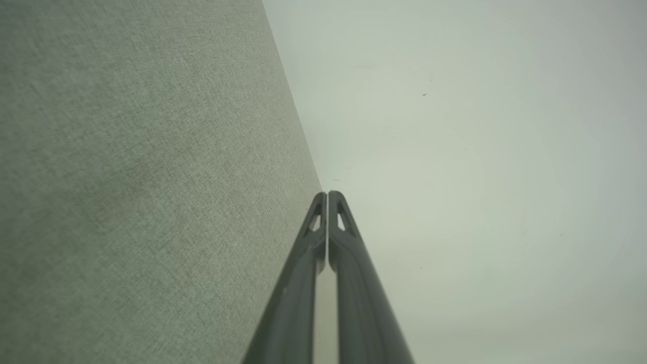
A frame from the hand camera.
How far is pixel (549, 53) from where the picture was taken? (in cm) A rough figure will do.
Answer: 39cm
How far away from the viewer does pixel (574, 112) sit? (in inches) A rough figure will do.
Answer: 17in
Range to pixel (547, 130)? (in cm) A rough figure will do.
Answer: 44cm
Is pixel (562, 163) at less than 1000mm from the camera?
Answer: yep
